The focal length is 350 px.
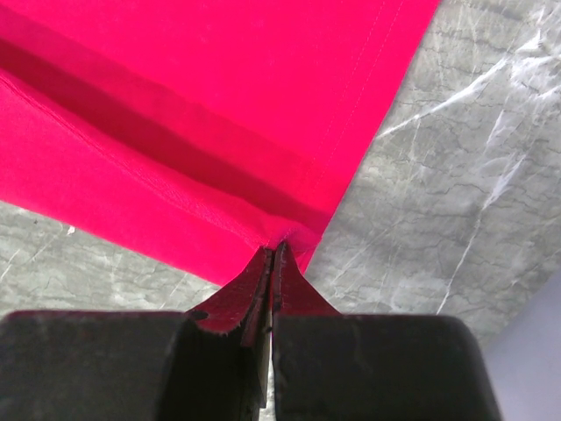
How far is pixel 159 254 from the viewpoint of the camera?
0.198m

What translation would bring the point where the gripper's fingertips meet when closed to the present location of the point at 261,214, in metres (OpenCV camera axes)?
(-0.008, -0.016, 0.030)

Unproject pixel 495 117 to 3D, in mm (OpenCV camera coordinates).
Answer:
(98, -43, 161)

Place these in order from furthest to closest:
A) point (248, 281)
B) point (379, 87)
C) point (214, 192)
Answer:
point (214, 192), point (379, 87), point (248, 281)

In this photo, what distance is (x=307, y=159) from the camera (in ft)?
0.557

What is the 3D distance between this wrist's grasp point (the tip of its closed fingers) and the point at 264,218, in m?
0.033

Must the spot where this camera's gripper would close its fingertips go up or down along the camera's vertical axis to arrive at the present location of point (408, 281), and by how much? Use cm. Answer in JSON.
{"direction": "down", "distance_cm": 2.3}

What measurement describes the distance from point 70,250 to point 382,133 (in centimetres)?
19.0

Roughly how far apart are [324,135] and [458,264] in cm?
10.6

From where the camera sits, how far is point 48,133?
169 millimetres

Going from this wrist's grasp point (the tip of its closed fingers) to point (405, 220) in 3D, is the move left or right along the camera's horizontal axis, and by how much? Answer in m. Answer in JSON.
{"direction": "right", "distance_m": 0.068}

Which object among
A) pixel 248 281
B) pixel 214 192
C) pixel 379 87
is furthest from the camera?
pixel 214 192

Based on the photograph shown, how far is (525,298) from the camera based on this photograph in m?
0.199

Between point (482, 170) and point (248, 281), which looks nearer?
point (248, 281)

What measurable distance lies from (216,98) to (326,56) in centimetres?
5.3

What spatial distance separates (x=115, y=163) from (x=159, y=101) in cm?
4.0

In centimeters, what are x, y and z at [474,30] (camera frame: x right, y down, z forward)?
(8.1, -7.7, 14.7)

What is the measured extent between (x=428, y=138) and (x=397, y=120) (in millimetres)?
18

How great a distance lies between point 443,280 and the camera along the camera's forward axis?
19.7 cm

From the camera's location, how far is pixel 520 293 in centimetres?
19.8

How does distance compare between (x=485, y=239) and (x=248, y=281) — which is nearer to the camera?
(x=248, y=281)

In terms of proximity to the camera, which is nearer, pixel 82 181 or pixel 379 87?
pixel 379 87

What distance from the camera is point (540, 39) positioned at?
0.147 m

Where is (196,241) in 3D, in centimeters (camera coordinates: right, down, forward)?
(-5.1, 1.9, 19.6)

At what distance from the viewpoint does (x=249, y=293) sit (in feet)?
0.298

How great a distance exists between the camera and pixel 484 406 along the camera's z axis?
2.9 cm

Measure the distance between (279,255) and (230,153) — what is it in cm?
6.7
